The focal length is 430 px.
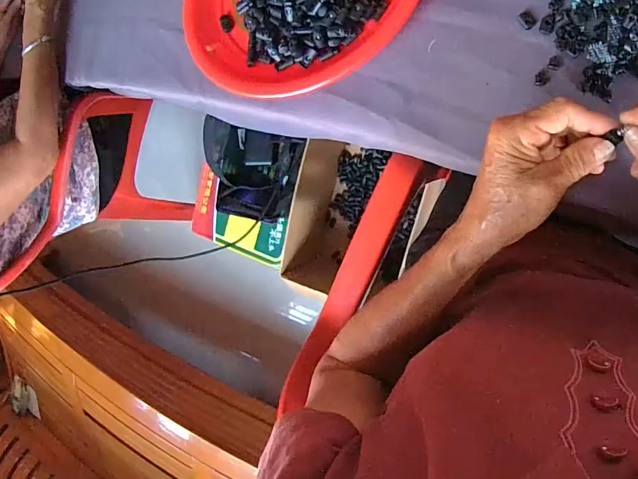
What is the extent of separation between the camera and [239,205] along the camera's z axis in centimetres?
92.9

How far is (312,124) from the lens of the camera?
400 millimetres

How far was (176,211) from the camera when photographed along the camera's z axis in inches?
39.58

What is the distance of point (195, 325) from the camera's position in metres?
1.212

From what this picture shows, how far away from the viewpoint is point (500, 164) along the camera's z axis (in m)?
0.233

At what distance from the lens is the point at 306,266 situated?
0.935 metres

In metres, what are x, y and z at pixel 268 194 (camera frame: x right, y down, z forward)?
(-0.109, -0.092, 0.894)

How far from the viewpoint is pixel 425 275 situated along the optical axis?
0.294 m

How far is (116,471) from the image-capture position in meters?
0.974

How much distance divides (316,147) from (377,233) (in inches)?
19.36

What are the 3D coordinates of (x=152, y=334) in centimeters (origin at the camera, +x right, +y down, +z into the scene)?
(-51.6, 26.3, 120.6)

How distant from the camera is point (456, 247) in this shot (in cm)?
26.7

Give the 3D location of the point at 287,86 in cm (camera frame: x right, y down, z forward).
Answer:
(-3.5, -13.9, 38.1)
